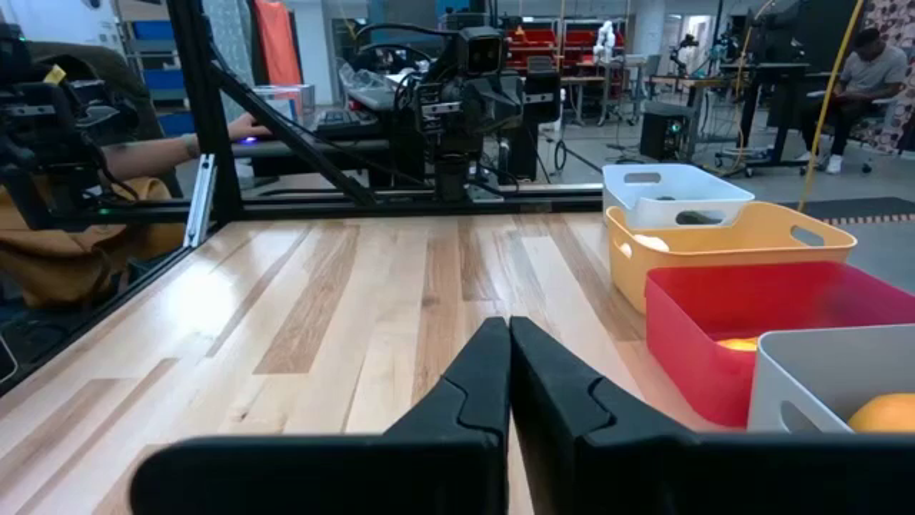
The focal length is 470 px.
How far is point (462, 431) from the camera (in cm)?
5.9
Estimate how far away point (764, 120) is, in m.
4.73
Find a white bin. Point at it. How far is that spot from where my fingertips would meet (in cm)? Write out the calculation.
Where the fingertips would meet: pixel (509, 339), depth ≈ 10.9 cm
White bin: pixel (636, 183), depth ≈ 71.7 cm
Forward = object depth - fingertip depth = 71.7 - 10.9 = 60.8 cm
Right of the fingertips ≈ 25.7 cm
Down from the fingertips ≈ -13.7 cm
Straight-line distance = √(forward² + right² + down²) = √(60.8² + 25.7² + (-13.7)²) = 67.4 cm
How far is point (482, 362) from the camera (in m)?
0.08
